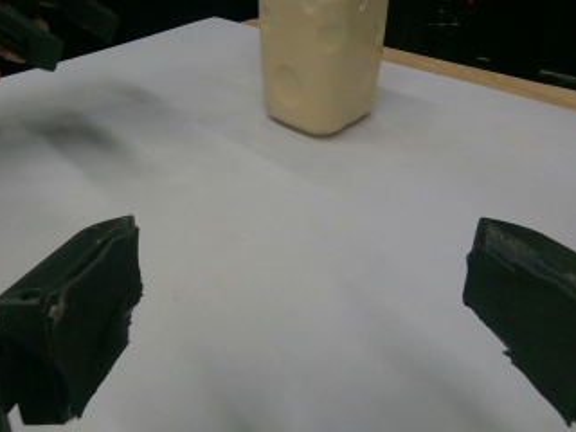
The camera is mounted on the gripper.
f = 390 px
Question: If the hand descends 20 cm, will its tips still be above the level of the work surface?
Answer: No

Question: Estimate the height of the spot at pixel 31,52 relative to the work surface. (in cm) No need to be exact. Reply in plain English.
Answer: Its height is 10 cm.

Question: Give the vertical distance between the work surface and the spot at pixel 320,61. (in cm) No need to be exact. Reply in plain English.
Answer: It's 7 cm up.

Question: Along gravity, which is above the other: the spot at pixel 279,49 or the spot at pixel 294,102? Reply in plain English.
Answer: It's the spot at pixel 279,49.

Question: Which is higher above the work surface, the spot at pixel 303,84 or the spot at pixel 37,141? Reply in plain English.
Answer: It's the spot at pixel 303,84.

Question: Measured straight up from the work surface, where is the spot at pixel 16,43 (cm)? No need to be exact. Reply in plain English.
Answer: It's 10 cm up.

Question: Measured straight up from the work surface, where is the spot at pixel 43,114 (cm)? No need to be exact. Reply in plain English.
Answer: It's 0 cm up.

